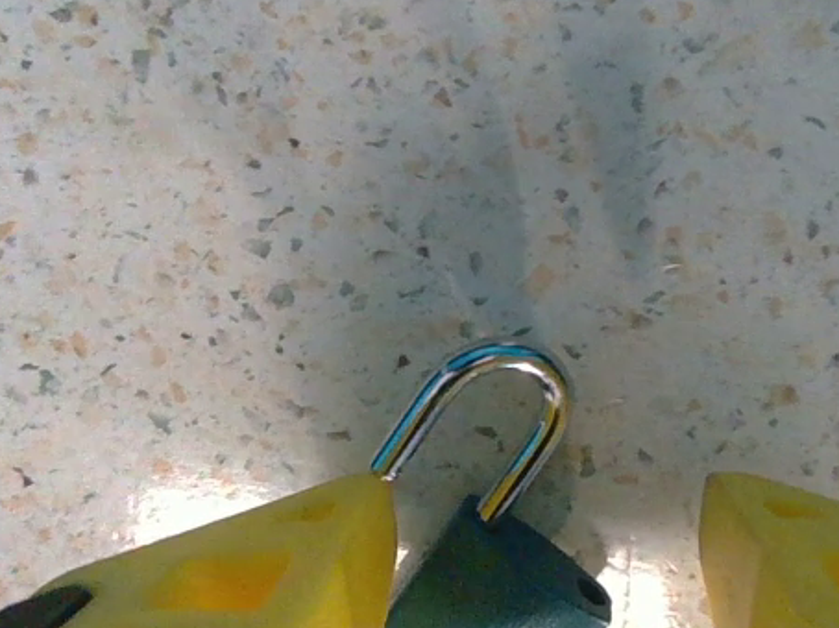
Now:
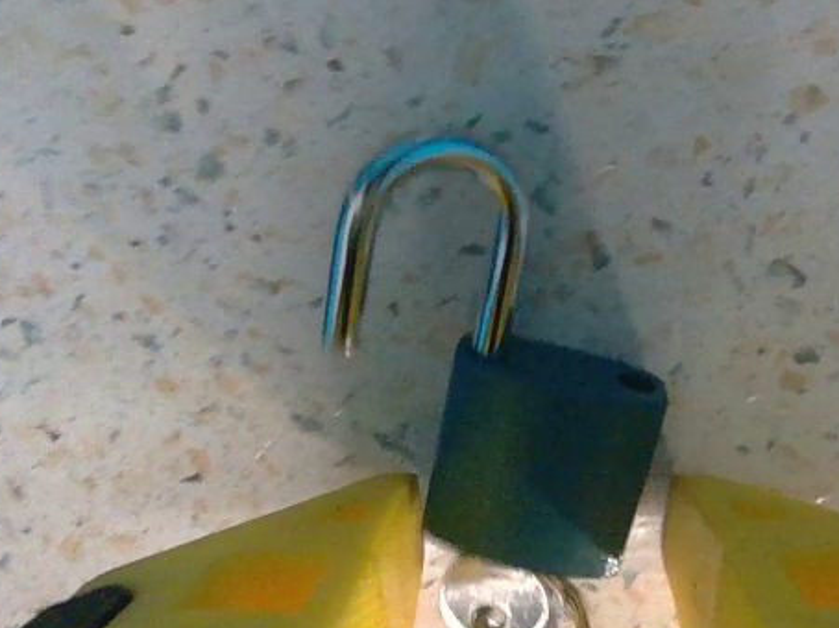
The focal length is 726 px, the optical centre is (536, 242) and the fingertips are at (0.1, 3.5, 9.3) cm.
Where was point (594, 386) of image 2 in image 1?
[561, 580]
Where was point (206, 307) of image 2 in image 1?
[229, 411]
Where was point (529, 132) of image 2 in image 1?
[564, 353]
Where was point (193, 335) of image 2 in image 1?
[205, 430]
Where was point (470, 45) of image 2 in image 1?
[540, 273]
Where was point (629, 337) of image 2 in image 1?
[590, 537]
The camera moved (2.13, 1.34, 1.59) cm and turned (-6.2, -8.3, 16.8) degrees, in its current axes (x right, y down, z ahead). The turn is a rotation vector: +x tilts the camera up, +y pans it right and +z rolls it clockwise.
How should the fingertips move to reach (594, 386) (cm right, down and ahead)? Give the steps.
Same point in image 1: (561, 580)
Lens distortion: small
Corrected for the turn = (561, 580) rotated by (6.2, 8.3, -16.8) degrees = (747, 460)
Disparity in x = 747 - 594 = 153 px
Pixels from centre = 747 - 536 = 211 px
Depth = (focal length * move right - pixels from centre * move ahead) / disparity = (726 * 2.13 - 211 * 1.59) / 153 = (1546.38 - 335.49) / 153 = 1210.89 / 153 = 7.9 cm
Right of the camera = (x - centre x) * depth / focal length = (594 - 536) * 7.9 / 726 = 0.6 cm
Down from the camera = (y - centre y) * depth / focal length = (386 - 242) * 7.9 / 726 = 1.6 cm
From the fingertips = (right, down, depth) - fingertips = (0.6, 1.6, 7.9) - (0.1, 3.5, 9.3) = (0.5, -1.9, -1.4) cm
Between the fingers? no
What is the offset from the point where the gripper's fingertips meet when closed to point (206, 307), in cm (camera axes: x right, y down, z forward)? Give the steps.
Same point in image 1: (229, 411)
Lens distortion: small
Corrected for the turn = (229, 411) rotated by (6.2, 8.3, -16.8) degrees = (397, 386)
Disparity in x = 397 - 206 = 191 px
Pixels from centre = 397 - 536 = -139 px
Depth = (focal length * move right - pixels from centre * move ahead) / disparity = (726 * 2.13 - (-139) * 1.59) / 191 = (1546.38 - (-221.01)) / 191 = 1767.39 / 191 = 9.3 cm
Right of the camera = (x - centre x) * depth / focal length = (206 - 536) * 9.3 / 726 = -4.2 cm
Down from the camera = (y - centre y) * depth / focal length = (307 - 242) * 9.3 / 726 = 0.8 cm
From the fingertips = (right, down, depth) - fingertips = (-4.2, 0.8, 9.3) - (0.1, 3.5, 9.3) = (-4.3, -2.7, 0.0) cm
Between the fingers? no
